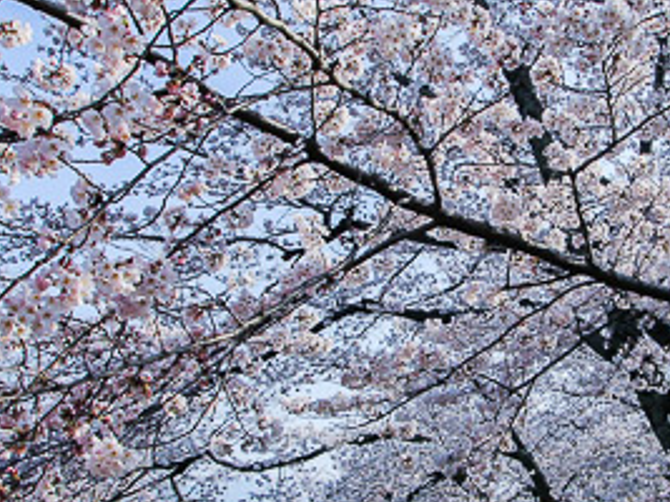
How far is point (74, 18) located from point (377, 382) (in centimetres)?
387

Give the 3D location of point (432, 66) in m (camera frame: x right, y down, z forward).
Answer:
(0.50, -0.90, 4.06)

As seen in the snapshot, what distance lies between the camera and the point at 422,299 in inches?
265

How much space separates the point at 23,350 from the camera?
10.9 ft

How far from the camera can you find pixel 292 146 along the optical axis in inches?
131

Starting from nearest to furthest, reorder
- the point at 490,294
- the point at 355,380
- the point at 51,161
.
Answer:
the point at 51,161 → the point at 490,294 → the point at 355,380

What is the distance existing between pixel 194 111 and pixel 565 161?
1872mm

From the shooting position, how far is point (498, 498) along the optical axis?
11104 mm

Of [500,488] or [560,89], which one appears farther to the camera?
[500,488]

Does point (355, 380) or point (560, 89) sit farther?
point (355, 380)

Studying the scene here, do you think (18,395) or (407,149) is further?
(407,149)

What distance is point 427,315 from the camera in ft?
22.4

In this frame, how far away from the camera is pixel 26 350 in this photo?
10.9 ft

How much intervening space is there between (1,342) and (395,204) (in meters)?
1.58

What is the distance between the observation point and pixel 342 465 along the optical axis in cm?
1591

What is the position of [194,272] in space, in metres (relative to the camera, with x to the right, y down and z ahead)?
(-0.77, 0.14, 4.76)

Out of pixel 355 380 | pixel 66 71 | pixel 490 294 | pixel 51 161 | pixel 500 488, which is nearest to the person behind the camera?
pixel 51 161

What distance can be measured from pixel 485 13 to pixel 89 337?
238 cm

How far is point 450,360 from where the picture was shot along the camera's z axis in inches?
260

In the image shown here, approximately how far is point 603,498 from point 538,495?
5594mm

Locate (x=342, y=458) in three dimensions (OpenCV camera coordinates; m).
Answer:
(0.18, 4.08, 15.61)

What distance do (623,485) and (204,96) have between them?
1416cm

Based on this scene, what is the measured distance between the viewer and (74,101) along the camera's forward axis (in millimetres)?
2823
